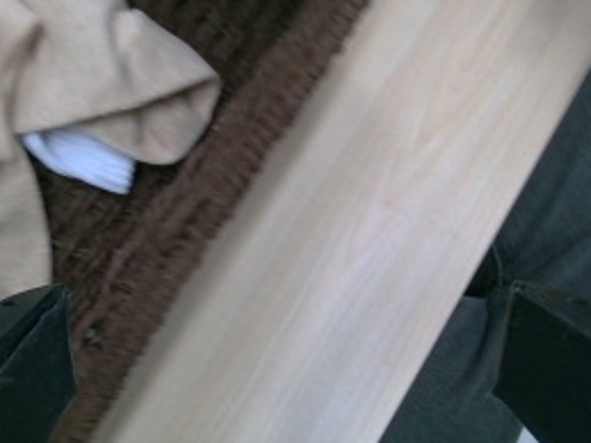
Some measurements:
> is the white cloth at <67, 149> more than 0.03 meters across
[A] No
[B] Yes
[A]
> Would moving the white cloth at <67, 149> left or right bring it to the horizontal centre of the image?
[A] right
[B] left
[A]
